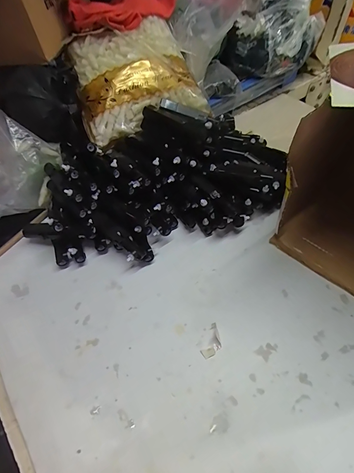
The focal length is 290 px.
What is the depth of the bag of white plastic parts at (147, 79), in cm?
51.9
